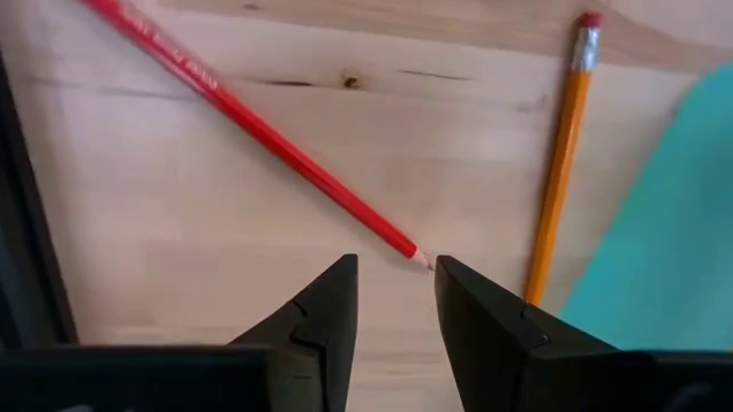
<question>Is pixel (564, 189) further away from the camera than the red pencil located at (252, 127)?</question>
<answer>yes</answer>
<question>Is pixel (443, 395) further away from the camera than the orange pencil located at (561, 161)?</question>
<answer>yes</answer>
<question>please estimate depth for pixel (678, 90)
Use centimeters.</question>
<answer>approximately 15.0 cm</answer>
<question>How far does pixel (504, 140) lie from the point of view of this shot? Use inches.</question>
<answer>approximately 6.0 in</answer>
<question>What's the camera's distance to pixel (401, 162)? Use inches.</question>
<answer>approximately 6.0 in</answer>
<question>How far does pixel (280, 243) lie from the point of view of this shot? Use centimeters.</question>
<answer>approximately 16.2 cm</answer>
